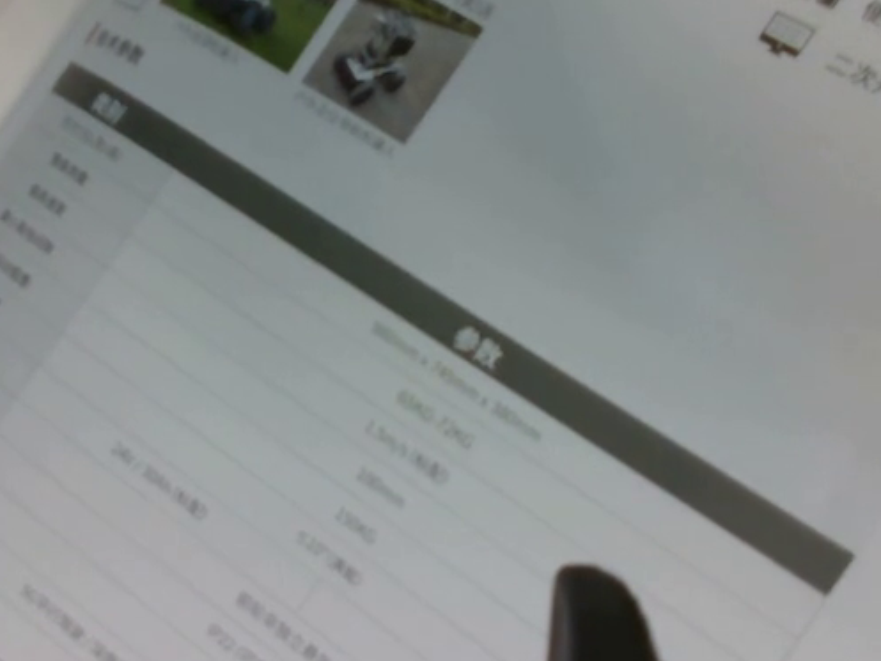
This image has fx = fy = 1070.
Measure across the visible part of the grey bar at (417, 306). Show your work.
Real size ≈ 17.9 cm
Edge pixels: (59, 79), (840, 574)
Apparent size = √((840 - 59)² + (574 - 79)²) = 925 px
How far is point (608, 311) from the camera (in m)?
0.188
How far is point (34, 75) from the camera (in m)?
0.236
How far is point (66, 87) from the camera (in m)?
0.232
